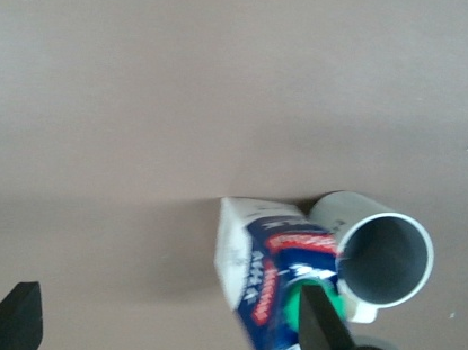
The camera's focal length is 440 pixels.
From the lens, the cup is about 42.2 cm away.
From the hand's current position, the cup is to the right.
